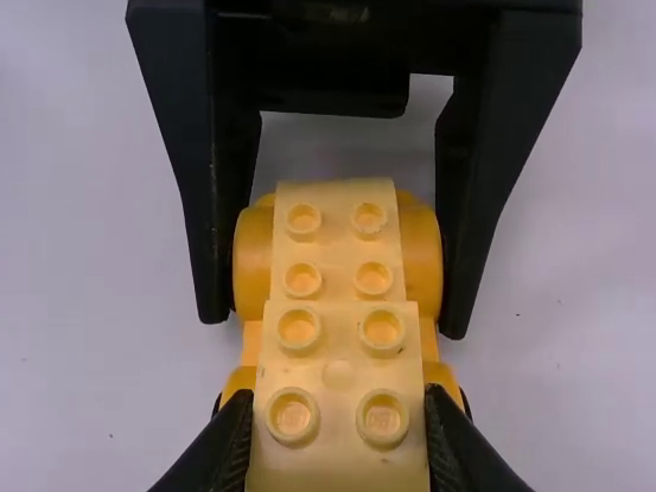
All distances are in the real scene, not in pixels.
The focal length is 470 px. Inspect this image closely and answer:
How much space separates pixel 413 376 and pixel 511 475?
0.105 ft

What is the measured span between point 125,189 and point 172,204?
20mm

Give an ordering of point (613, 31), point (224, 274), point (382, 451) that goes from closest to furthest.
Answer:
point (382, 451), point (224, 274), point (613, 31)

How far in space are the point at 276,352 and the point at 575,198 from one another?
0.418 feet

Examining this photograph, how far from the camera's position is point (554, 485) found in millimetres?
123

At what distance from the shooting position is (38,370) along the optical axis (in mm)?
142

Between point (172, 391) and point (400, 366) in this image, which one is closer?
point (400, 366)

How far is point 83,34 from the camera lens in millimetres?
213

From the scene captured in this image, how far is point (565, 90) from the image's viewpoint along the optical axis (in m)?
0.189

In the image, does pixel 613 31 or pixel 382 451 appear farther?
pixel 613 31

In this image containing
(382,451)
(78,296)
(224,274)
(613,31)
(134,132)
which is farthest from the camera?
(613,31)

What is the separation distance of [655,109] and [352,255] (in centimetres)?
15.6

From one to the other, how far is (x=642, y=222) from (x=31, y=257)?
21.2 cm

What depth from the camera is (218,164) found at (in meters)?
0.112

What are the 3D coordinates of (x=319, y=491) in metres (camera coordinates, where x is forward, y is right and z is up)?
(0.082, -0.001, -0.043)

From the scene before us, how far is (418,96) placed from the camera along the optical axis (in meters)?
0.190

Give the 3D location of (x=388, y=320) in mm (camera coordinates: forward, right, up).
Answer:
(97, 13, -16)

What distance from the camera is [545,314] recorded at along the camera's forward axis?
0.476 ft

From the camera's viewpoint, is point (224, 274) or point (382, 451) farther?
point (224, 274)

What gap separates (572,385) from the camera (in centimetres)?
13.5

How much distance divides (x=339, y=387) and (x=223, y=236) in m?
0.051

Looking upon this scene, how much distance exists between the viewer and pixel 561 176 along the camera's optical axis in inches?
6.67

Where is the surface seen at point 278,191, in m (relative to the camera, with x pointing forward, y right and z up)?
(0.121, -0.013, 0.014)
